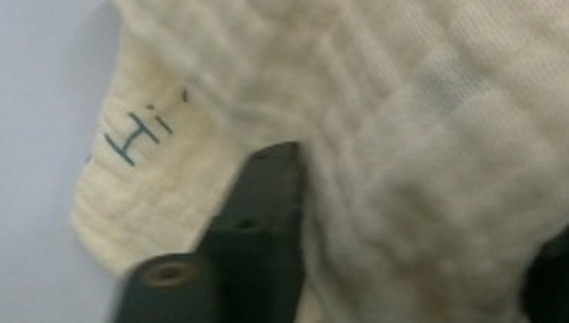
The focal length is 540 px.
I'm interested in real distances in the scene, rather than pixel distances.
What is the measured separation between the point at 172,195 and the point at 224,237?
0.176 feet

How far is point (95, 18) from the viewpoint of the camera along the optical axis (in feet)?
0.511

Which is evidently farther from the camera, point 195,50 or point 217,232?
point 195,50

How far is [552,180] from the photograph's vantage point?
70 mm

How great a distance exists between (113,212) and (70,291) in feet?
0.076

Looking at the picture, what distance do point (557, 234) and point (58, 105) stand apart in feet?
0.417

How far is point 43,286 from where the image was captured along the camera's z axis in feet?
0.467

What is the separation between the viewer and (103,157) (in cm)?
14.2

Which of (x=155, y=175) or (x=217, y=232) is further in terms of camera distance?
(x=155, y=175)

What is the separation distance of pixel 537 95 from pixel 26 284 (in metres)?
0.129

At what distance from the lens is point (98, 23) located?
15.5 centimetres

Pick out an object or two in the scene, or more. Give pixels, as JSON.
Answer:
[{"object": "cloth", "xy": [436, 90]}]

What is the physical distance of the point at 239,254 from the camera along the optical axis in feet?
0.257

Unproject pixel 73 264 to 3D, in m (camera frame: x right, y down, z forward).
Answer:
(-0.052, 0.026, 0.143)

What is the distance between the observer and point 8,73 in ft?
0.506

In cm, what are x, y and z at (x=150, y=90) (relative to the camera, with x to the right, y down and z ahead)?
(-3.0, -1.6, 13.0)

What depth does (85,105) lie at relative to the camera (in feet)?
0.496
